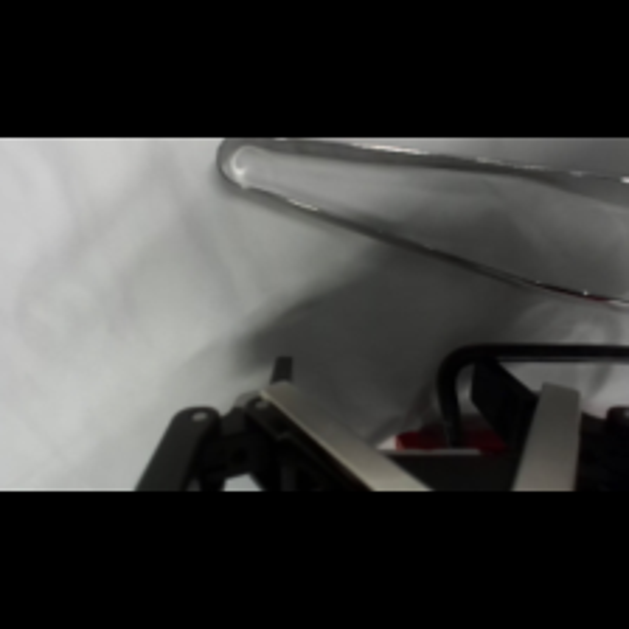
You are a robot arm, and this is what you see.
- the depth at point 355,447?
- 0.085 meters
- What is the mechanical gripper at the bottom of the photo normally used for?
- It is normally used for grasping and holding objects.
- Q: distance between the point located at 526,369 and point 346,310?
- 0.105 meters
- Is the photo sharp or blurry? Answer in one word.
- Blurry
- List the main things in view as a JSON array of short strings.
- ["black and silver gripper parts", "shiny clear-edged object with a rounded tip", "black bent bar", "red part", "pale surface"]
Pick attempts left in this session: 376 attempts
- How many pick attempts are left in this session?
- 376 attempts
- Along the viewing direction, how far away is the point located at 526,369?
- 0.185 meters
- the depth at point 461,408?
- 0.189 meters
